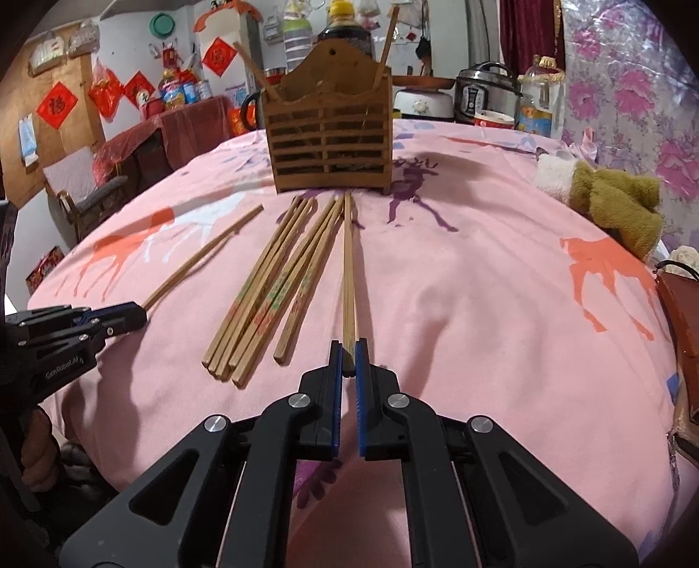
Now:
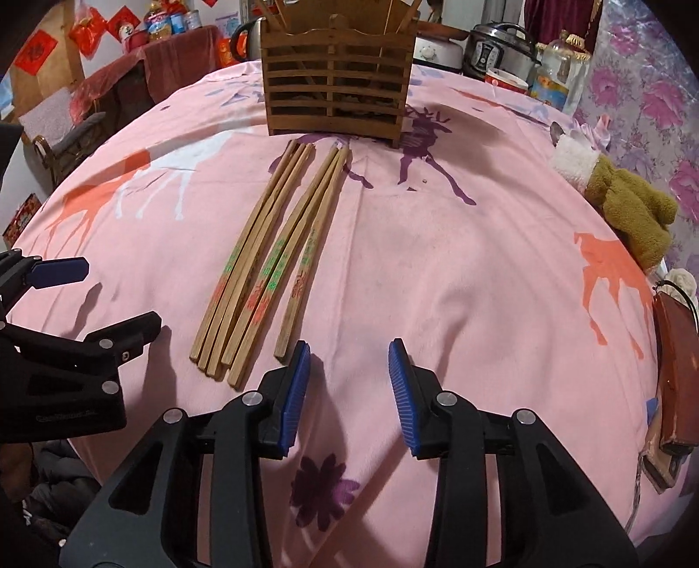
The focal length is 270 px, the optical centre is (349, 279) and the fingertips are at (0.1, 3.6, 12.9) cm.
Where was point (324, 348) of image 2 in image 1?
[317, 351]
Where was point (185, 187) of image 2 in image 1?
[205, 238]
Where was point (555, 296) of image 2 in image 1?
[542, 295]
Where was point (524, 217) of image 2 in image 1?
[507, 233]
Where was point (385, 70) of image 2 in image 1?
[369, 126]
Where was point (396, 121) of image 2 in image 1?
[384, 170]
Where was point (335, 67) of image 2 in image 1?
[326, 128]
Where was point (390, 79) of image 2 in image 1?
[373, 132]
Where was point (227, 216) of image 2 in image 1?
[240, 258]
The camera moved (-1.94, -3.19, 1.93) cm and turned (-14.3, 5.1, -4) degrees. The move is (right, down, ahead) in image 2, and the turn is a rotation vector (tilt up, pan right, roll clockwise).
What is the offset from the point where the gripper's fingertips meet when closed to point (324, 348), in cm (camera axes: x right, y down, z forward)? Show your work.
Same point in image 1: (317, 351)
Lens distortion: small
Without the rotation = (317, 351) rotated by (14.3, -5.1, 4) degrees = (291, 279)
Parallax in y = 279 - 348 = -69 px
Pixels from centre = 279 - 279 = 0 px
Depth = (focal length * move down - pixels from centre * move ahead) / parallax = (270 * (-3.19) - 0 * 1.93) / (-69) = (-861.3 - 0) / (-69) = -861.3 / (-69) = 12.5 cm
Right of the camera = (x - centre x) * depth / focal length = (324 - 349) * 12.5 / 270 = -1.2 cm
Down from the camera = (y - centre y) * depth / focal length = (348 - 279) * 12.5 / 270 = 3.2 cm
From the fingertips = (right, down, depth) - fingertips = (-1.2, 3.2, 12.5) - (0.1, 3.6, 12.9) = (-1.3, -0.4, -0.4) cm
Is that point where the fingertips would close? yes
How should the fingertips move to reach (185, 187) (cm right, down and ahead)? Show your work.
Same point in image 1: (205, 238)
Lens distortion: too large to triangulate
Estimated depth ~ 20.3 cm
Right of the camera ~ -15.1 cm
Down from the camera ~ -8.5 cm
From the fingertips = (right, down, depth) - fingertips = (-15.1, -8.5, 20.3) - (0.1, 3.6, 12.9) = (-15.2, -12.1, 7.4) cm
Is that point where the fingertips would close? no
